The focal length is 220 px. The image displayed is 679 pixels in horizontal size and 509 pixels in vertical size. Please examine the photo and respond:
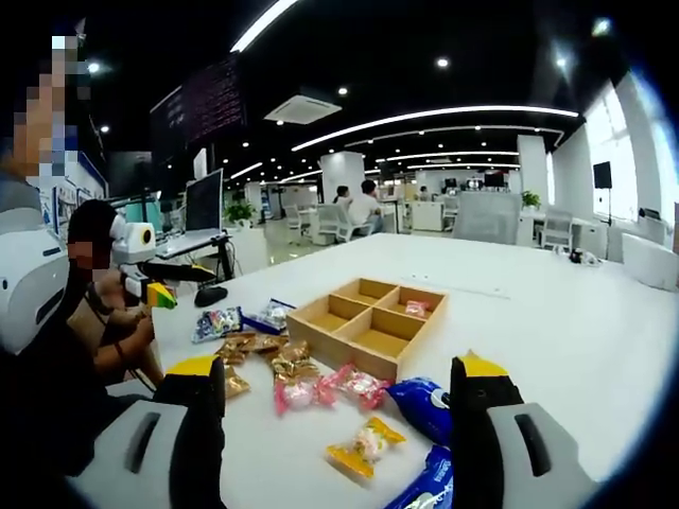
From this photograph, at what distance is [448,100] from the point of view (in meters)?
2.885

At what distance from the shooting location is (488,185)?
4.749m

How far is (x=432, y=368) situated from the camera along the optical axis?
259 mm

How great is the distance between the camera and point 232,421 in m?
0.188

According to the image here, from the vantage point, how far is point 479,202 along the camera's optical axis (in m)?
1.168

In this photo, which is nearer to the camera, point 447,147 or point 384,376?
point 384,376

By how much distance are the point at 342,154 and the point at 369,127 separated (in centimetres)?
104.5

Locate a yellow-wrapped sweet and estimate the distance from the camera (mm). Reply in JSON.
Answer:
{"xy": [366, 443], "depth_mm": 147}

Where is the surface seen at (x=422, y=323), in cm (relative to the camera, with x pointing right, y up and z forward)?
(12.5, -9.6, 30.4)

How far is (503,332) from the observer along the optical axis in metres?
0.293

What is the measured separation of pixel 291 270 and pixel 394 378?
56.2 centimetres

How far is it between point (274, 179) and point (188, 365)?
591.1 cm

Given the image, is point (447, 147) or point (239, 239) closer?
point (239, 239)

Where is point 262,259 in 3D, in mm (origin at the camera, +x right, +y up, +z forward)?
(-764, -6, 2194)

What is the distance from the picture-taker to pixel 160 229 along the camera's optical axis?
1.347 metres

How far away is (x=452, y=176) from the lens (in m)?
5.198

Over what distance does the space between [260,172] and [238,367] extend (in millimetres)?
5835
